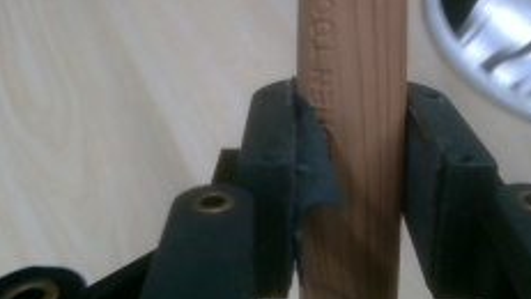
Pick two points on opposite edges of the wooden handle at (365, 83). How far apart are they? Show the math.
True span ≈ 1.9 cm
Endpoints: (297, 83), (405, 83)
Span in the image = 405 − 297 = 108 px
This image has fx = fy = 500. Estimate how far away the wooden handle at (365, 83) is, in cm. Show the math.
Distance = focal length × true span ÷ span in the image = 500 × 1.9 ÷ 108 = 8.8 cm
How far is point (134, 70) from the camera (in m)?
0.251
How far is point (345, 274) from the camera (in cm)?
8.9
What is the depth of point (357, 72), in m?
0.087
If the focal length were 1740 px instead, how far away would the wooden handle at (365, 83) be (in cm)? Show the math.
Distance = focal length × true span ÷ span in the image = 1740 × 1.9 ÷ 108 = 30.6 cm
